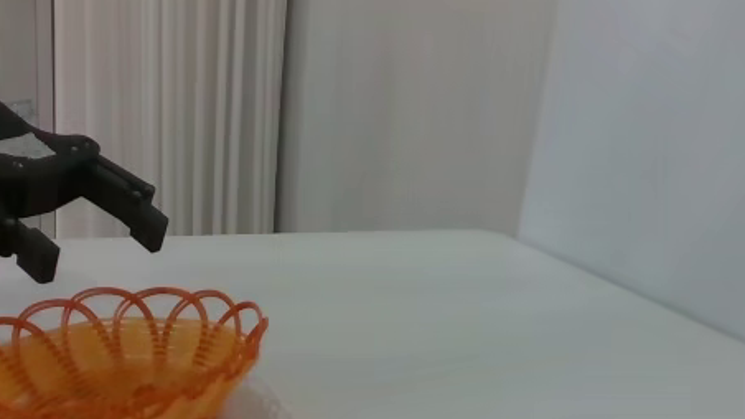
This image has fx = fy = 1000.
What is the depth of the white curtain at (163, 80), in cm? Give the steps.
Physical span ~ 39.0 cm
Endpoints: (56, 80), (281, 80)
Span in pixels = 281 - 56 = 225 px
Depth = focal length * physical span / span in pixels = 1000 * 39.0 / 225 = 173.3 cm
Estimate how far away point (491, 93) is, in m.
1.134
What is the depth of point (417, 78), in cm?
130.8
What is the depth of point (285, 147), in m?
1.838
